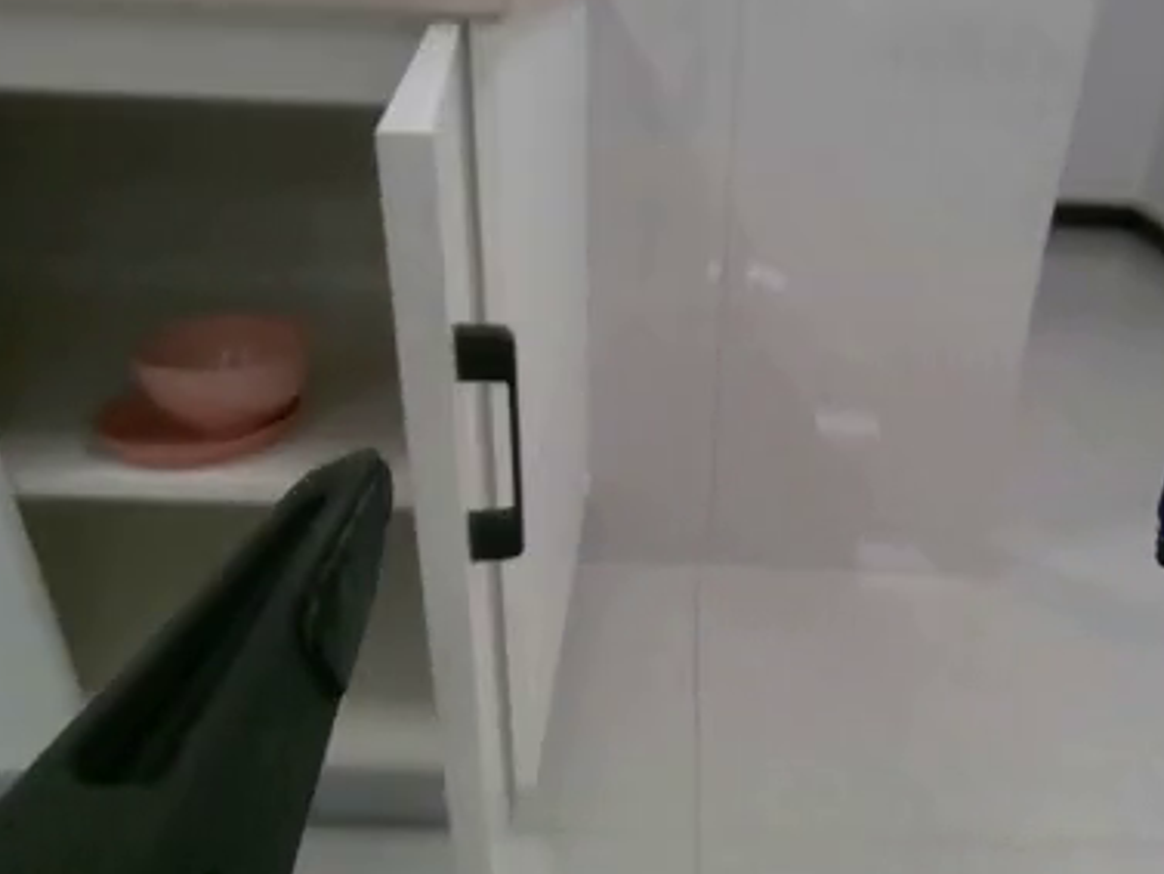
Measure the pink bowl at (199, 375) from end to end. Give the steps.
Real span: about 12.9 cm
Edges: (137, 375), (304, 375)
Span in pixels = 304 - 137 = 167 px
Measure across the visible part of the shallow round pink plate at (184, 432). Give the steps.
Real span: about 15.1 cm
Edges: (96, 427), (275, 438)
Span in pixels = sqrt((275 - 96)^2 + (438 - 427)^2) = 179 px
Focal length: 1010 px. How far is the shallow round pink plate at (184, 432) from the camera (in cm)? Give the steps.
Depth = focal length * real span / span in pixels = 1010 * 15.1 / 179 = 85.2 cm
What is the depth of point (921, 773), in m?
1.101
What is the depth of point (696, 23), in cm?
115.3
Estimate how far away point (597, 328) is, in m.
1.338
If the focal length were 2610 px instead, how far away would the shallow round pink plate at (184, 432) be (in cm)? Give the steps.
Depth = focal length * real span / span in pixels = 2610 * 15.1 / 179 = 220.2 cm
